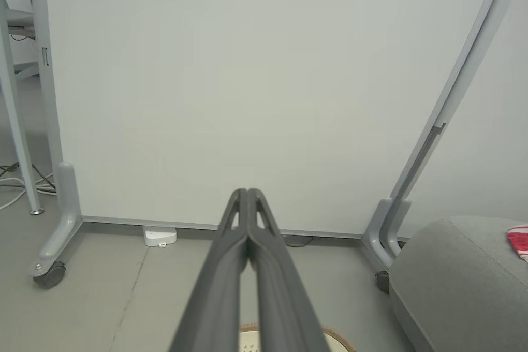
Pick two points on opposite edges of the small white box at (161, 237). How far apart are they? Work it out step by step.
Actual size ≈ 9.3 cm
Opposite edges: (144, 236), (176, 238)
Apparent size = sqrt((176 - 144)^2 + (238 - 236)^2) = 32 px
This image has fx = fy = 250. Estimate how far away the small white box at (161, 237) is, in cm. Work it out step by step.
Depth = focal length * actual size / apparent size = 250 * 9.3 / 32 = 72.7 cm
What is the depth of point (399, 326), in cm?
67.7
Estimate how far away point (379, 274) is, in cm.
79.4
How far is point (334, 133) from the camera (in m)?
0.69
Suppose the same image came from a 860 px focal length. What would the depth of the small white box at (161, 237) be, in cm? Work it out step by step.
Depth = focal length * actual size / apparent size = 860 * 9.3 / 32 = 249.9 cm
